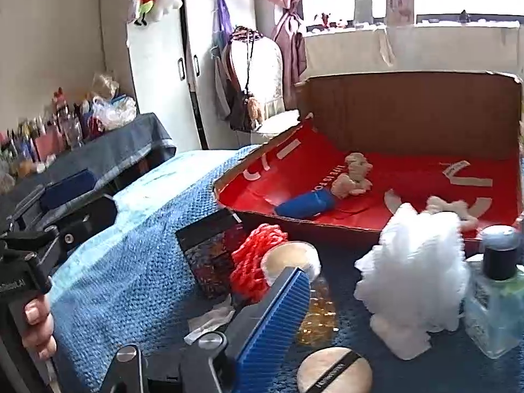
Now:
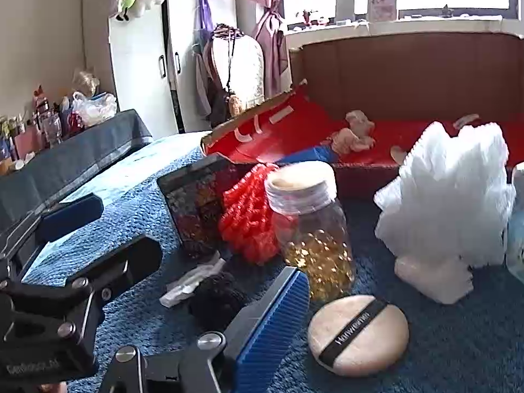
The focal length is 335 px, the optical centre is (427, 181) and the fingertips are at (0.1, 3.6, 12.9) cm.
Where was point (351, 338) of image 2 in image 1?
[328, 383]
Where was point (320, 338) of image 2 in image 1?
[306, 380]
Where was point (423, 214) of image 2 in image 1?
[391, 287]
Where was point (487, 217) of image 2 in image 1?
[444, 293]
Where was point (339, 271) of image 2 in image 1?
[324, 325]
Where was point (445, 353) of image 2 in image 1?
out of view
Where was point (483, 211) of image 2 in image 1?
[440, 289]
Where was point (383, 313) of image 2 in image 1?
[354, 364]
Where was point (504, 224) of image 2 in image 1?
[459, 299]
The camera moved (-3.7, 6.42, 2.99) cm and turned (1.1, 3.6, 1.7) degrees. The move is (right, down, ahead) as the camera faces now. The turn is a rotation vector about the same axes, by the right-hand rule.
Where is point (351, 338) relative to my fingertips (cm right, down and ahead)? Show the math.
Same point in image 1: (328, 383)
Lens distortion: too large to triangulate
Depth by eye ~ 15.6 cm
Right of the camera ~ -3.9 cm
Down from the camera ~ 8.1 cm
Offset = (right, down, depth) - fingertips = (-3.9, 8.1, 15.6) - (0.1, 3.6, 12.9) = (-4.0, 4.5, 2.7) cm
Between the fingers? no
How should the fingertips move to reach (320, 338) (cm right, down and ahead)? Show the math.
Same point in image 1: (306, 380)
Lens distortion: too large to triangulate
Depth by eye ~ 15.4 cm
Right of the camera ~ -5.5 cm
Down from the camera ~ 8.1 cm
Offset = (right, down, depth) - fingertips = (-5.5, 8.1, 15.4) - (0.1, 3.6, 12.9) = (-5.6, 4.5, 2.5) cm
Between the fingers? no
